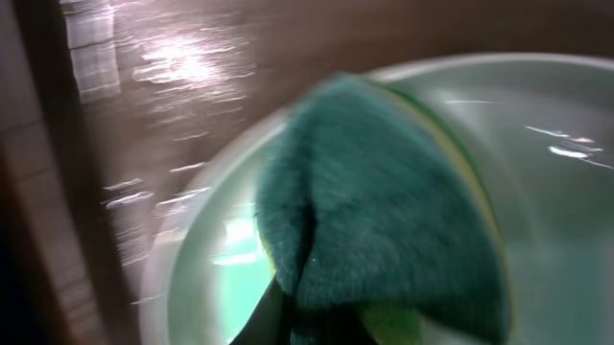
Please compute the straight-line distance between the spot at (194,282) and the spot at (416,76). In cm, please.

9.9

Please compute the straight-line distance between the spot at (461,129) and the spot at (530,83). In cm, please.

2.0

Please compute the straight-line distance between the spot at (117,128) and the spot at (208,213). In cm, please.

3.9

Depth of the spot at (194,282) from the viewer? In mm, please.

110

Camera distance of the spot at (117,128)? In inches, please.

3.8

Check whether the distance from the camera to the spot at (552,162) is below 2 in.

no

